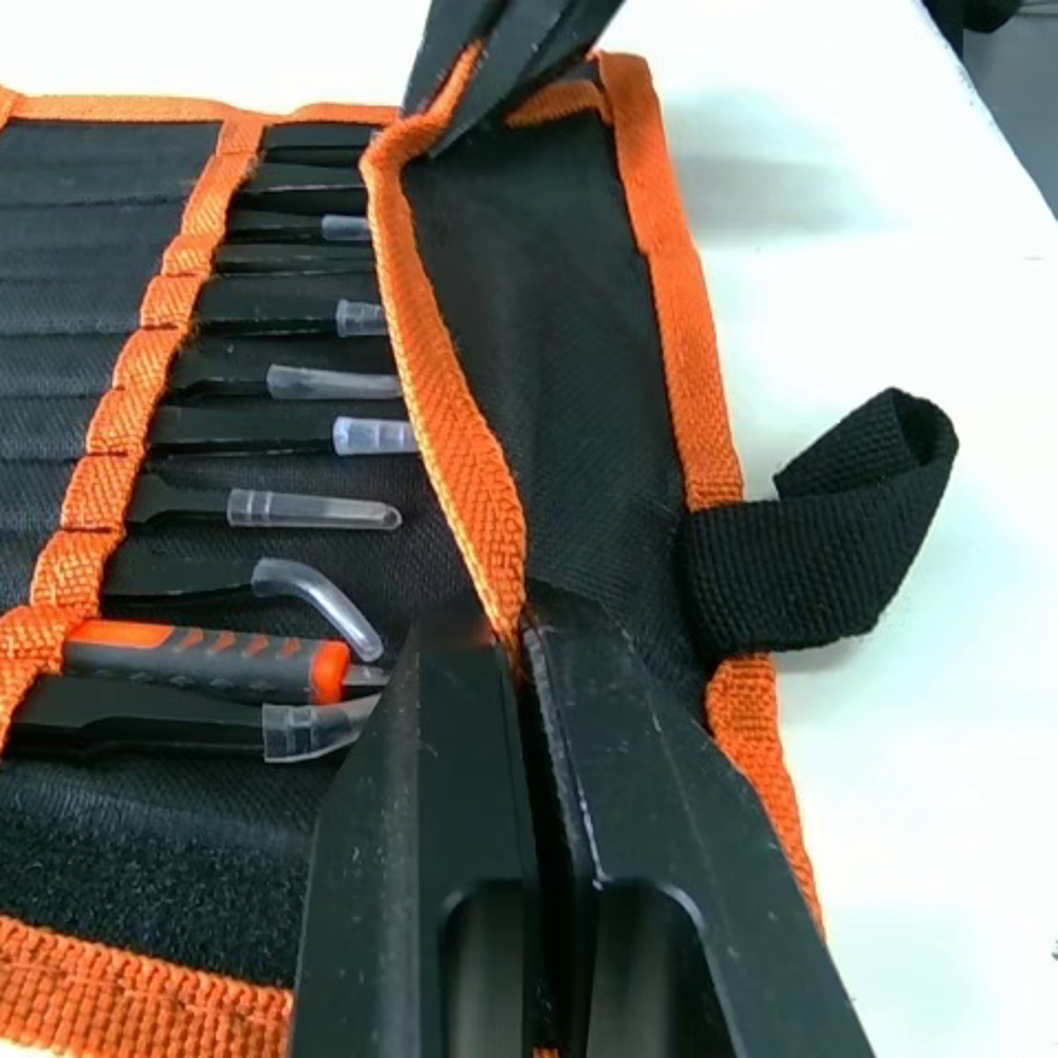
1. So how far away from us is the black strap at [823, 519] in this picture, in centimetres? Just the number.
11.9
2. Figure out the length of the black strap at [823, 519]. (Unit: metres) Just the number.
0.043
